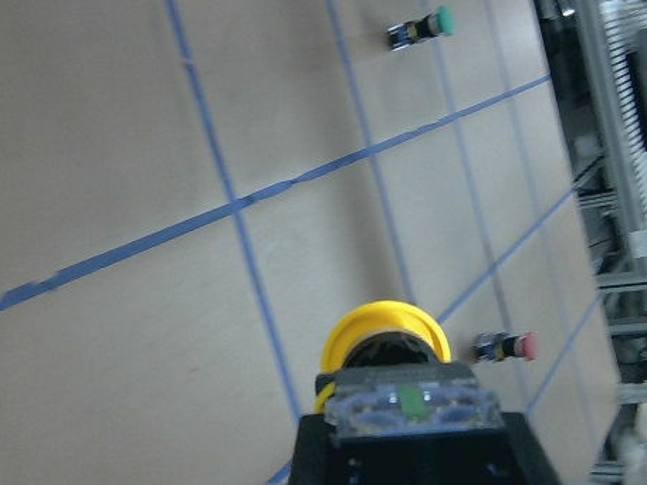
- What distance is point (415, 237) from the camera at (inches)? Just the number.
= 34.7
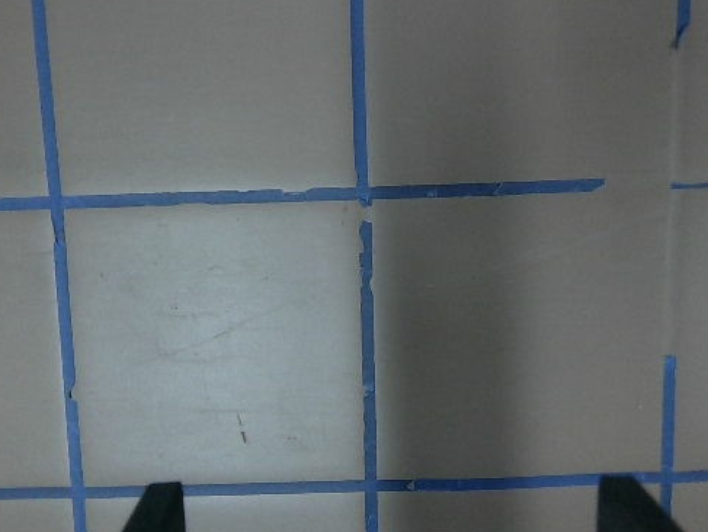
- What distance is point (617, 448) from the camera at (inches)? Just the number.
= 22.0
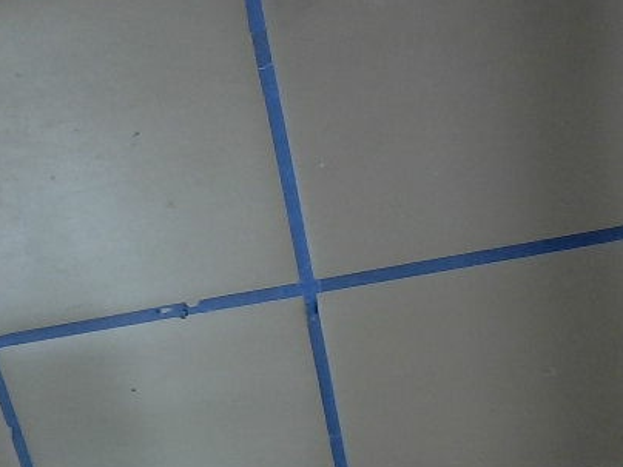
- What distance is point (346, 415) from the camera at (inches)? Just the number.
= 21.4
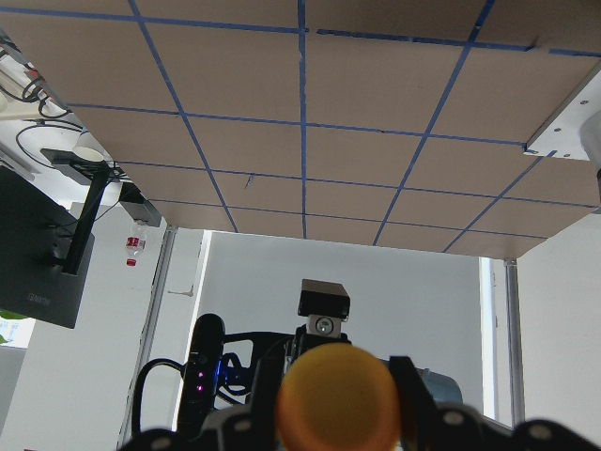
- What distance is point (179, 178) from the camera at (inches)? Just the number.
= 45.5
